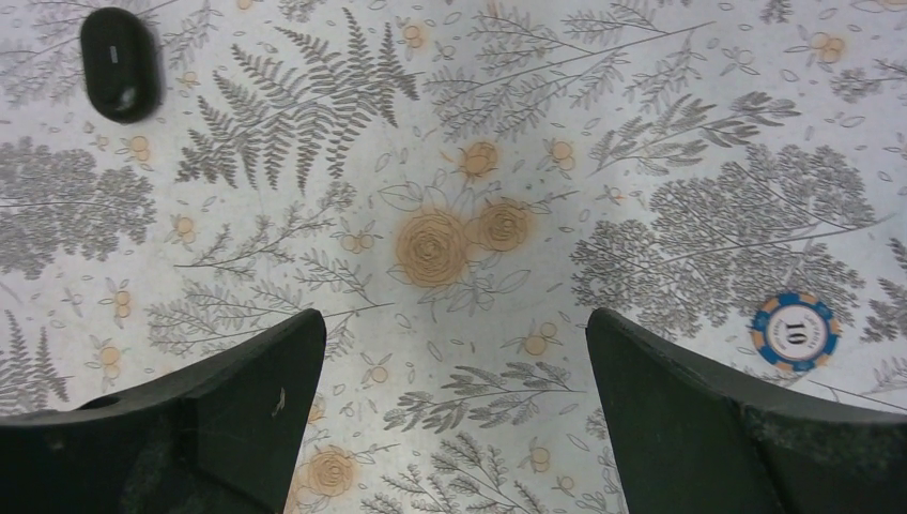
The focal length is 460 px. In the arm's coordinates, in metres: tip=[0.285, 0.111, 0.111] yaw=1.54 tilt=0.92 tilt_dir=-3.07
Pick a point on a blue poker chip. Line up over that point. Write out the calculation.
Blue poker chip: at (795, 332)
Going straight down, the gripper lands at: (485, 301)
Offset right in the picture ≈ 0.160 m
Offset up in the picture ≈ -0.016 m
Picture right, in the arm's axes = (cos(yaw), sin(yaw)) = (cos(1.54), sin(1.54)) = (0.031, 1.000)
Picture up, in the arm's axes = (-sin(yaw), cos(yaw)) = (-1.000, 0.031)
Move = offset right × picture right + offset up × picture up = 0.160 × (0.031, 1.000) + (-0.016) × (-1.000, 0.031) = (0.021, 0.160) m
Target = tip + move = (0.285, 0.111) + (0.021, 0.160) = (0.306, 0.271) m
Length of the move = √(0.021² + 0.160²) = 0.161 m
Lined up before moving (within 0.02 m)? 0.161 ≥ 0.02, so no
